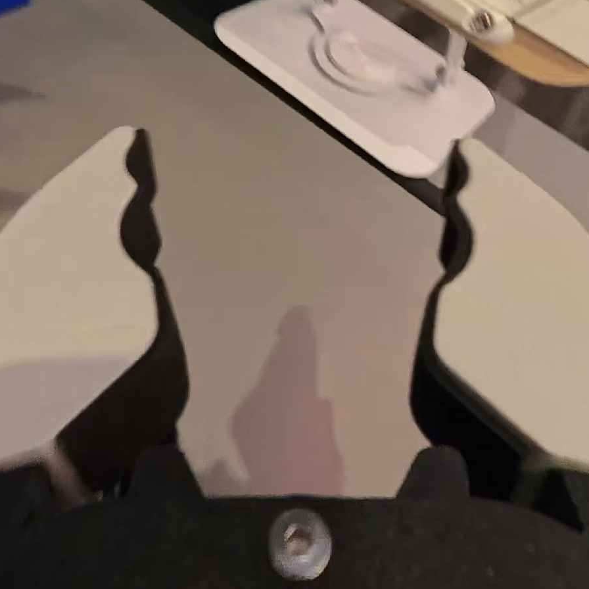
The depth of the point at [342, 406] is 29.4 centimetres.
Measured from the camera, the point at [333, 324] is 31.5 centimetres away.
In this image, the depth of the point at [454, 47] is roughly 34.7 centimetres.
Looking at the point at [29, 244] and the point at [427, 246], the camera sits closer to the point at [29, 244].
